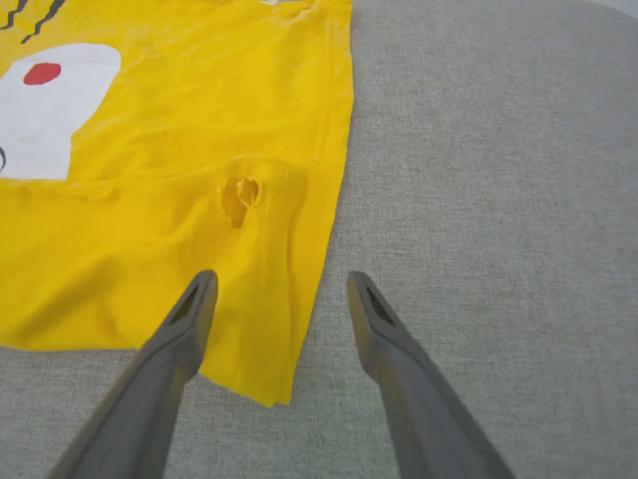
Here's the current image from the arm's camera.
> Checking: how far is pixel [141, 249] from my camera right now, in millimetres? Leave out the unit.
127
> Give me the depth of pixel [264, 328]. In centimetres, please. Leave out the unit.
12
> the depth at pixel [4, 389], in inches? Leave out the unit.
5
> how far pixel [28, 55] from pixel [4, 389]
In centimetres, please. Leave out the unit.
21
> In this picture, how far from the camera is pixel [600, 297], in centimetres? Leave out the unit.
16
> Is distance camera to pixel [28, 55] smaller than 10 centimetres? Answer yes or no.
no
